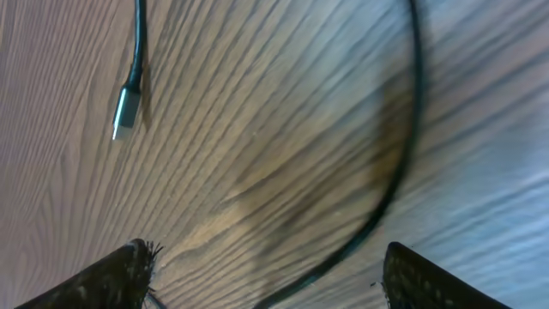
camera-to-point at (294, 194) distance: 14.4 cm
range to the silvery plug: 16.5 cm
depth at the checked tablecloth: Not in frame
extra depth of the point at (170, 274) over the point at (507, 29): 11.3 cm
